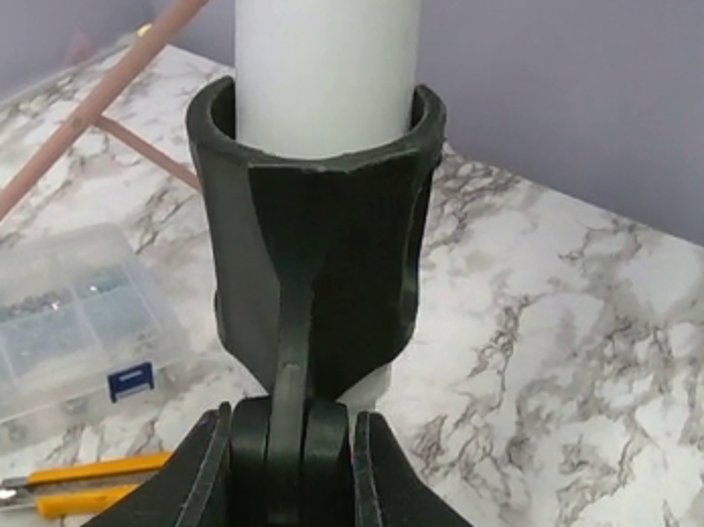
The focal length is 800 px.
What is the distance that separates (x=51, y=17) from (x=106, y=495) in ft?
1.785

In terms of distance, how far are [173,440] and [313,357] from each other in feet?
1.212

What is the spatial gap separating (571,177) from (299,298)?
67.6 centimetres

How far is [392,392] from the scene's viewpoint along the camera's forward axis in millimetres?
518

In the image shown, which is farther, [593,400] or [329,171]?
[593,400]

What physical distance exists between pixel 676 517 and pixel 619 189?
35.7 cm

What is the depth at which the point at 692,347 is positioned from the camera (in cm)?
58.1

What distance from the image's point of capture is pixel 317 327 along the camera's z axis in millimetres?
125

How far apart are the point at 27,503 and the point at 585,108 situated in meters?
0.555

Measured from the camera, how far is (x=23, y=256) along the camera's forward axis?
1.729 ft

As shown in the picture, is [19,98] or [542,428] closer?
[542,428]

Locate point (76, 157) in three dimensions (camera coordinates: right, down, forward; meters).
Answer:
(-0.239, -0.091, 0.692)

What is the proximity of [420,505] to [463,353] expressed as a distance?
1.516ft

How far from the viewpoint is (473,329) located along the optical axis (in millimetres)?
573

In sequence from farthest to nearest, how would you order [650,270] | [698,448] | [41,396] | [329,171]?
[650,270]
[698,448]
[41,396]
[329,171]

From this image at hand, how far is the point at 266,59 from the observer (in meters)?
0.121

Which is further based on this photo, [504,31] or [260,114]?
[504,31]

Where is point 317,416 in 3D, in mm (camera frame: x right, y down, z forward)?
(-6, 25, 126)

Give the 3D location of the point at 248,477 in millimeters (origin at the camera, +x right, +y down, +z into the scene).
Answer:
(-16, 34, 123)

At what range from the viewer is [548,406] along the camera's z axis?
1.713 feet

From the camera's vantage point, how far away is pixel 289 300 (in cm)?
12.3

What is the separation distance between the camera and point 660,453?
50.1 cm

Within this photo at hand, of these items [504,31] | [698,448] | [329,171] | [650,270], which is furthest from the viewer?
[504,31]
